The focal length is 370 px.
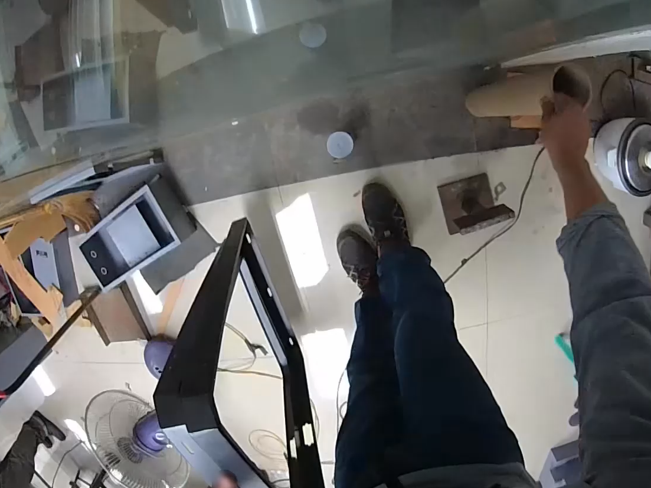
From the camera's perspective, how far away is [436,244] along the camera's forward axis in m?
1.095

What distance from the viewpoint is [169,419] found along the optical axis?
1.169ft

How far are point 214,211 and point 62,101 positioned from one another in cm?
65.8

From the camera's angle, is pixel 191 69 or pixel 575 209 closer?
pixel 575 209

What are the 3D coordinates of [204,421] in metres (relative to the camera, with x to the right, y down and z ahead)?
(-0.132, 0.191, 0.345)

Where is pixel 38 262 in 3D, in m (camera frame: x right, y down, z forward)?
(-1.125, 0.086, 1.098)

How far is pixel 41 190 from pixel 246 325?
2.695 ft

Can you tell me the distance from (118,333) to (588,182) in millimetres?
1533

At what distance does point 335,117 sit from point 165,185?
568mm

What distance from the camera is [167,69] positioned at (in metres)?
0.956

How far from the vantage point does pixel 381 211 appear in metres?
1.030

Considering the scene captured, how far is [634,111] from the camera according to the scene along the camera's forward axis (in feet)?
2.823

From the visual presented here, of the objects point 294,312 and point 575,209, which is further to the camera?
point 294,312

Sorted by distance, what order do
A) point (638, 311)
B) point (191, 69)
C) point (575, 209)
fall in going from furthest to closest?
point (191, 69) > point (575, 209) > point (638, 311)

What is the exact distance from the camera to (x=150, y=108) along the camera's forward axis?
991 millimetres

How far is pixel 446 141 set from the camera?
3.294 feet

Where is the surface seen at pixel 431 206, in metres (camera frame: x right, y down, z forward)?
(0.314, -0.112, 1.050)

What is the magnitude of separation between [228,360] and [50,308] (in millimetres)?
799

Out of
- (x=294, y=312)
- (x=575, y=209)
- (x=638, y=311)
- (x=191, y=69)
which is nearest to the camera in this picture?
(x=638, y=311)

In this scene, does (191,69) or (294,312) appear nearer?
(191,69)

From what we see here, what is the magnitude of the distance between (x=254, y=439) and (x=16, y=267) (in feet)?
4.159

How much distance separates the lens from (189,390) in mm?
364

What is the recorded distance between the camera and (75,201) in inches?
41.78
